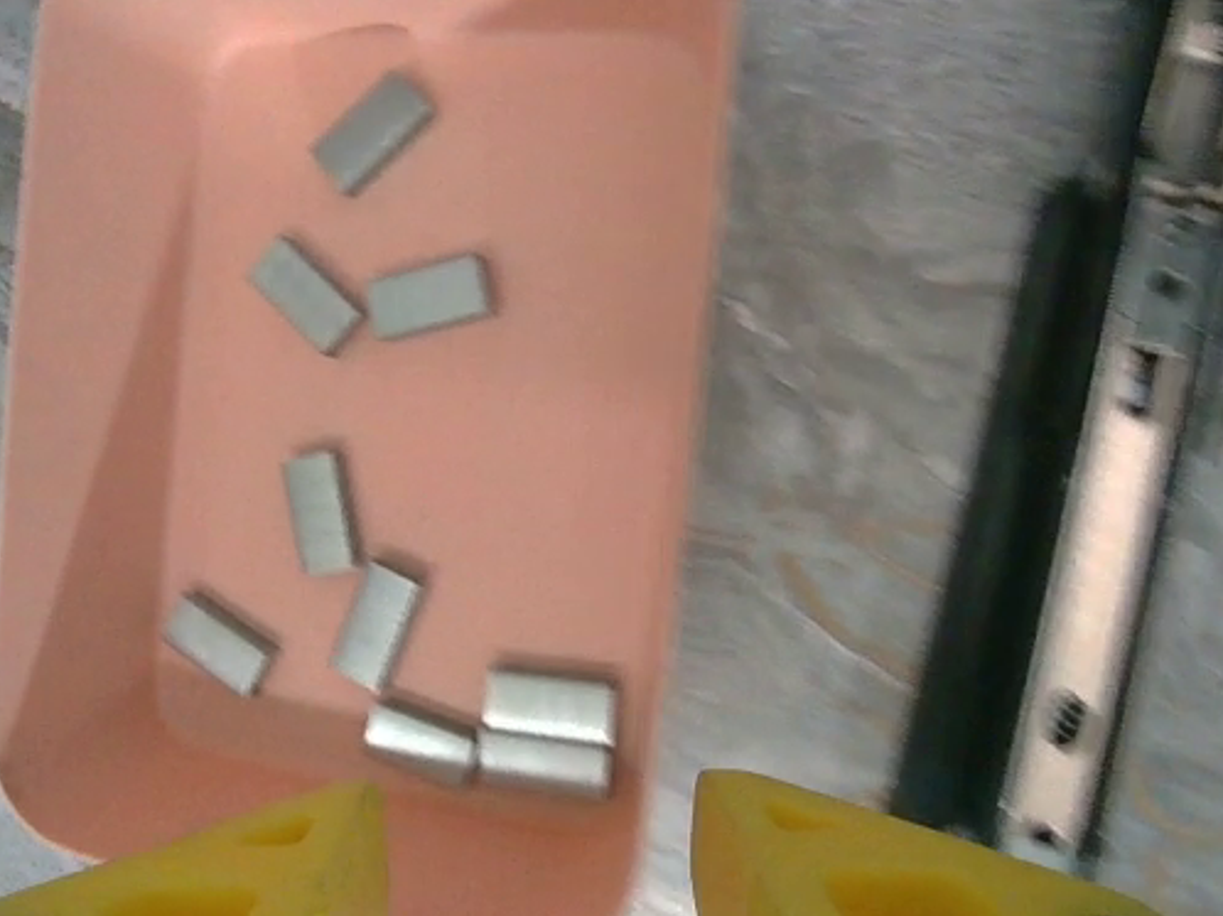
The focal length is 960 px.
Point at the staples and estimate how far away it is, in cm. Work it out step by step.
Location: (322, 509)
Edge pixels: (308, 451), (331, 572)
Apparent span = √((331 − 308)² + (572 − 451)²) = 123 px
Real span ≈ 2.7 cm
Distance = focal length × real span / apparent span = 960 × 2.7 / 123 = 21.1 cm
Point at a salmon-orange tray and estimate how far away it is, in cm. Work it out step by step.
Location: (551, 165)
Edge pixels: (8, 373), (696, 431)
Apparent span = √((696 − 8)² + (431 − 373)²) = 690 px
Real span ≈ 13.5 cm
Distance = focal length × real span / apparent span = 960 × 13.5 / 690 = 18.8 cm
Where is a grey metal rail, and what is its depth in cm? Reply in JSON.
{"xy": [1153, 362], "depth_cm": 14.8}
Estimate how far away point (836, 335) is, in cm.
18.6
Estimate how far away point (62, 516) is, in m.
0.199
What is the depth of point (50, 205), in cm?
18.8
